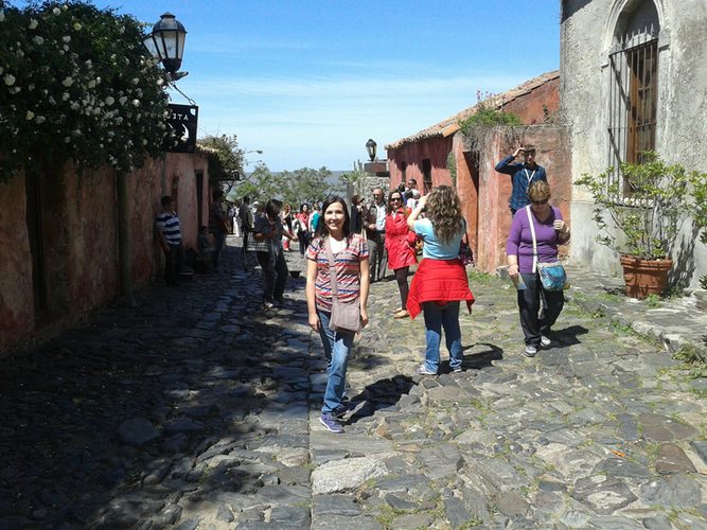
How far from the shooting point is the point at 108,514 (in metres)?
3.92

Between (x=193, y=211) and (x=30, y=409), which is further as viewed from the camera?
(x=193, y=211)

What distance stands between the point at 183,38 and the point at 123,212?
8.26 ft

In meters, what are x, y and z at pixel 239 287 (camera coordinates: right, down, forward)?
(-1.95, 0.39, 12.66)

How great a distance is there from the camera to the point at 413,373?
653 cm

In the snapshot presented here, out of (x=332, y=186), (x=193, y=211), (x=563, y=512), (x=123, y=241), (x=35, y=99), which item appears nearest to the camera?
(x=563, y=512)

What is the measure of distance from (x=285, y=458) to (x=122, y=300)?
6074mm

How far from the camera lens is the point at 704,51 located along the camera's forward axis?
812 cm

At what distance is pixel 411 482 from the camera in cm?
424

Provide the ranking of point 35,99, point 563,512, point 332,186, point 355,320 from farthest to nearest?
point 332,186 > point 35,99 > point 355,320 > point 563,512

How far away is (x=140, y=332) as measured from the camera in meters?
8.38

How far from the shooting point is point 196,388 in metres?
6.26

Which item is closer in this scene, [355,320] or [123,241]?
[355,320]

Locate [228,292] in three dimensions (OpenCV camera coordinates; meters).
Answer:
(-2.01, 0.44, 11.98)

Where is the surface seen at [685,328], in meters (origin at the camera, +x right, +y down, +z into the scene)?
(3.05, 0.58, 6.84)

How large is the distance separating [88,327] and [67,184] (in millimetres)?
1644

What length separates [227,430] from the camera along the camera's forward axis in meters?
5.21

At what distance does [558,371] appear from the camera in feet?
20.8

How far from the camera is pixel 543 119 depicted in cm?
1352

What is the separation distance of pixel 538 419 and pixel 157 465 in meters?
2.59

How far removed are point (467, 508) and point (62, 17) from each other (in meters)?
6.36

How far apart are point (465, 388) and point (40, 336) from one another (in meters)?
4.34

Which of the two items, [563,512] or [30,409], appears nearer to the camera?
[563,512]
